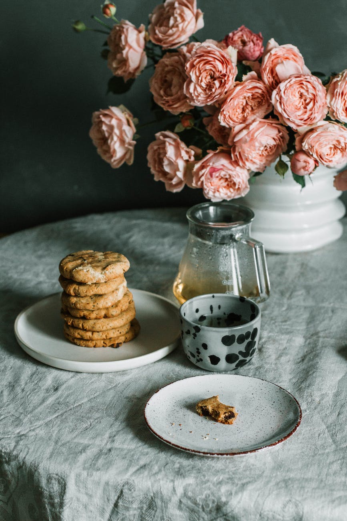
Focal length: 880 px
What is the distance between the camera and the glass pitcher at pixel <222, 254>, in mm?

roughly 1083 mm

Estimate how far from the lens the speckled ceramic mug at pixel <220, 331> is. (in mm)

roughly 940 mm

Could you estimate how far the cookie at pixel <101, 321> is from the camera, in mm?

roughly 998 mm

